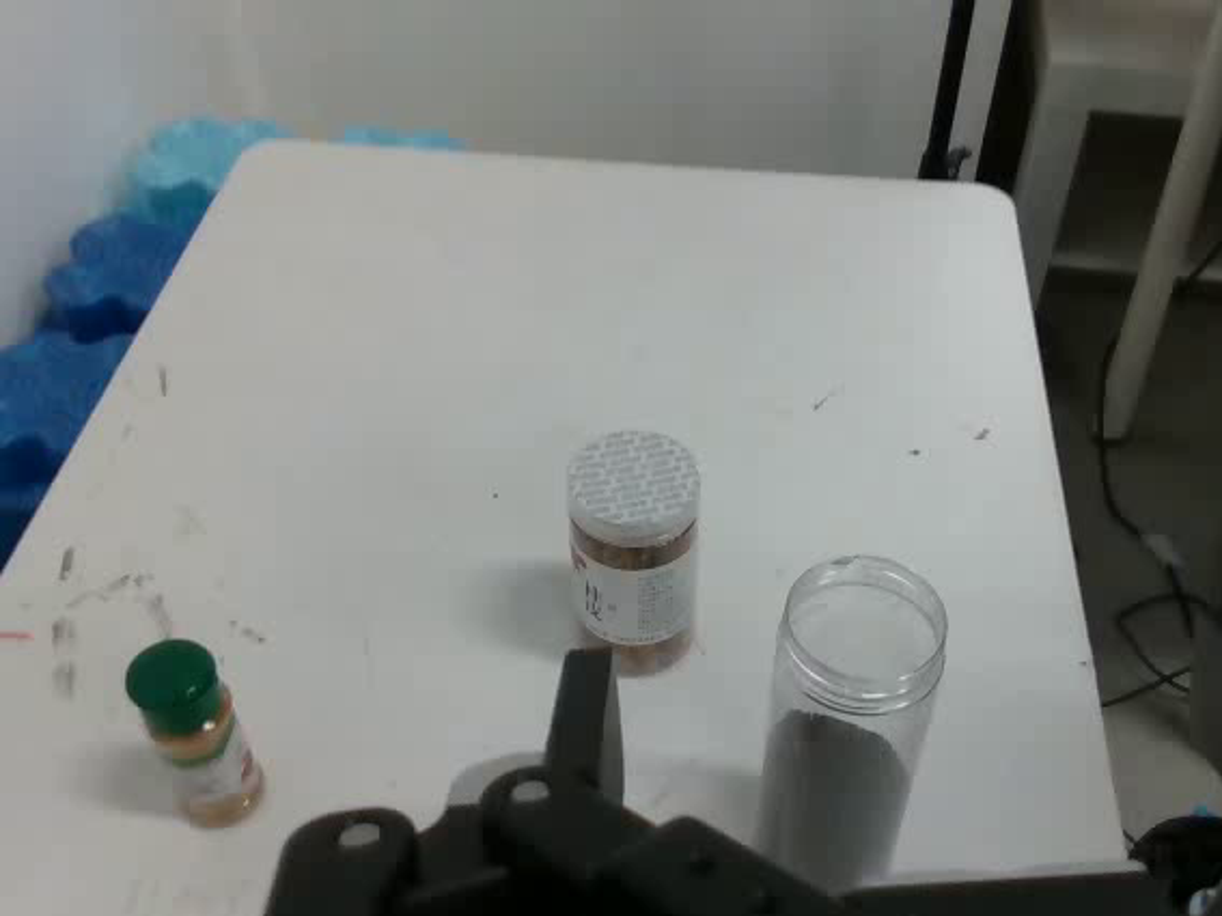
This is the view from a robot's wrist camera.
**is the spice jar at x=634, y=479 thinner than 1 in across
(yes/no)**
No.

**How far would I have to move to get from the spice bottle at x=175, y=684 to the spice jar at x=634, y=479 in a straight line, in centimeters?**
21.7 cm.

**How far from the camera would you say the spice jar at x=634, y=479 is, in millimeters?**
611 mm.

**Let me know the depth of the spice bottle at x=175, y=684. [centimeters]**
54.9 cm.

